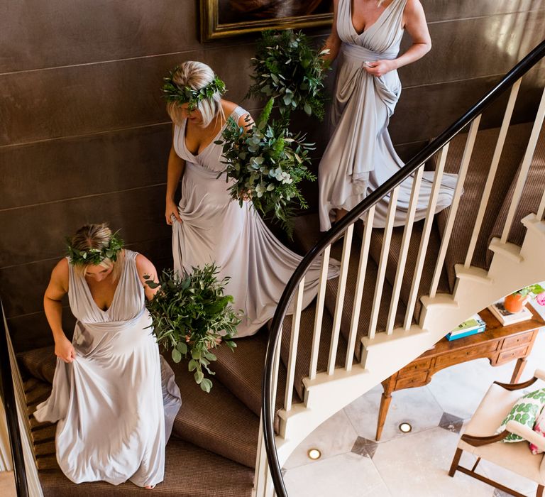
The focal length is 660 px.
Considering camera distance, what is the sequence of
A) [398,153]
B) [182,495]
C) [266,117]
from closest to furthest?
[266,117] → [182,495] → [398,153]

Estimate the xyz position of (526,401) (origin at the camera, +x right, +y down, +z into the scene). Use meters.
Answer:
(1.71, 1.03, 4.47)

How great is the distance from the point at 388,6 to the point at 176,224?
5.45 feet

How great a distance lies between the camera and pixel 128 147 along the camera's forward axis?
3.87 metres

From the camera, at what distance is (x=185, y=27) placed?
11.8 ft

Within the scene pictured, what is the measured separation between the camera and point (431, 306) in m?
3.44

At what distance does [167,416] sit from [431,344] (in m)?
1.57

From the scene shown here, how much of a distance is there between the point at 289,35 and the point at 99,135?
3.95 ft

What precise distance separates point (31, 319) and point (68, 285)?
1.13m

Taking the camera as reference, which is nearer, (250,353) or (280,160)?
(280,160)

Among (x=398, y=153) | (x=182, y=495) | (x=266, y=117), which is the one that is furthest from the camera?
(x=398, y=153)

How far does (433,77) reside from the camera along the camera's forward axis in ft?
14.2

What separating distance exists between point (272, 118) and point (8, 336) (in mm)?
2161

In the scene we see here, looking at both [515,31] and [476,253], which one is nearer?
[476,253]

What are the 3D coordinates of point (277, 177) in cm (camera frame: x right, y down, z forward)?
(2, -33, 314)

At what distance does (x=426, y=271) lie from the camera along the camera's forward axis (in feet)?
12.1

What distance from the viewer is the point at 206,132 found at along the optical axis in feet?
11.5

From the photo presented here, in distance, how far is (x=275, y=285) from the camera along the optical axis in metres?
4.04

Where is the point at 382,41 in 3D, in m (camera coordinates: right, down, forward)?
(0.58, -1.09, 3.50)

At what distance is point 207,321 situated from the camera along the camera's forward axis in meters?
3.05

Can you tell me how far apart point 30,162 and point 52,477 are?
1.77 metres

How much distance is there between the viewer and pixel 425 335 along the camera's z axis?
11.7 ft

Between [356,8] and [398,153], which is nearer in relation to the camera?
[356,8]
